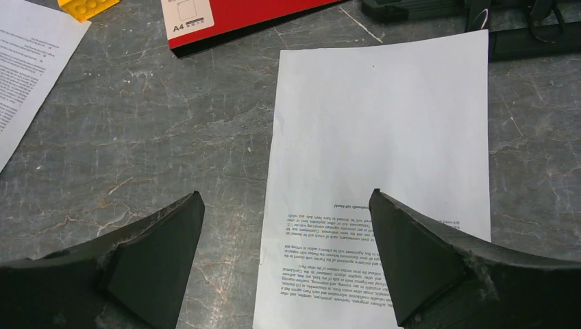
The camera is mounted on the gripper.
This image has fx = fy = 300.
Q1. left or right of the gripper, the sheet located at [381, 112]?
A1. Right

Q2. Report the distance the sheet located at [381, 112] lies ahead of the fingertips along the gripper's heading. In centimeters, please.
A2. Roughly 15.3 centimeters

